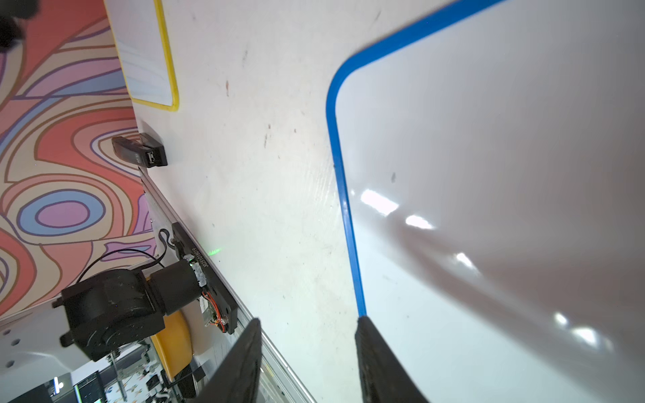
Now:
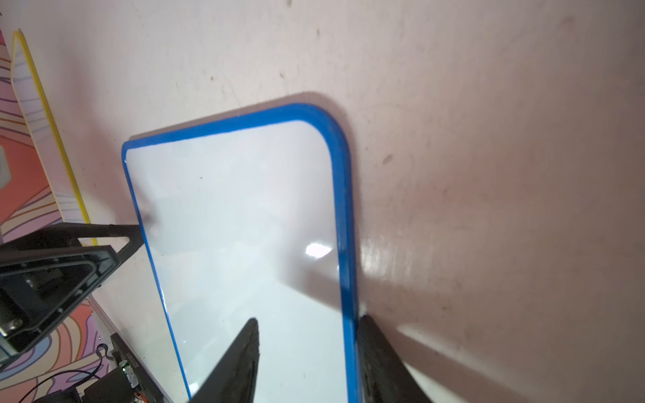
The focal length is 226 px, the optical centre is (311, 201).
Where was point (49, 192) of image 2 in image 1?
[105, 31]
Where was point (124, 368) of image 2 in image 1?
[191, 263]
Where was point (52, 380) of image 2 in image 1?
[106, 247]
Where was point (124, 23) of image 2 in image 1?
out of view
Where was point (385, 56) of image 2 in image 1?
out of view
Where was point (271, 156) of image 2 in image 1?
out of view
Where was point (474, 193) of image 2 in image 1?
out of view
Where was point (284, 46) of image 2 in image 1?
out of view
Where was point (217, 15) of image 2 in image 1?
out of view
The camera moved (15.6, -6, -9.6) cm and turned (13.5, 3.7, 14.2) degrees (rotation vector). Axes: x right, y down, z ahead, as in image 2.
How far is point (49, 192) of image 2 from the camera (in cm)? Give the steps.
In image 1: (105, 31)
Lens distortion: small, but non-square pixels can throw off triangulation
Estimated depth ≈ 48.4 cm
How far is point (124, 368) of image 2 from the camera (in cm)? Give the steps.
In image 1: (191, 263)
Lens distortion: small, but non-square pixels can throw off triangulation
Estimated depth ≈ 40.6 cm
